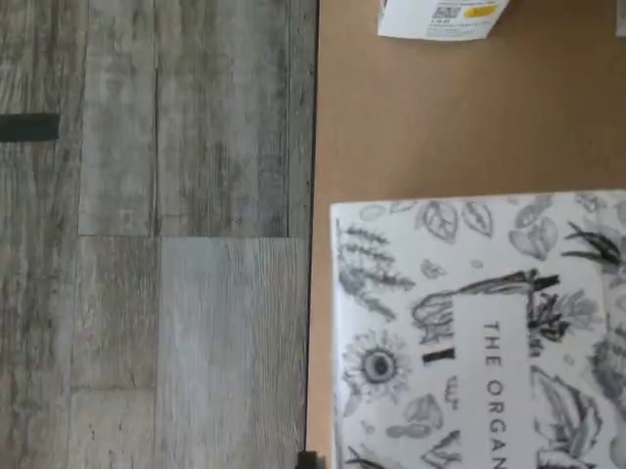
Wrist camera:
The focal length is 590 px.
the surface at (87, 279) depth = 15.0 inches
the surface at (49, 31) or the surface at (548, 187) in front = the surface at (548, 187)
depth at the surface at (136, 403) = 14.7 inches
proximity winner the surface at (235, 288) vs the surface at (610, 21) = the surface at (610, 21)
viewer distance to the surface at (82, 83) = 15.4 inches
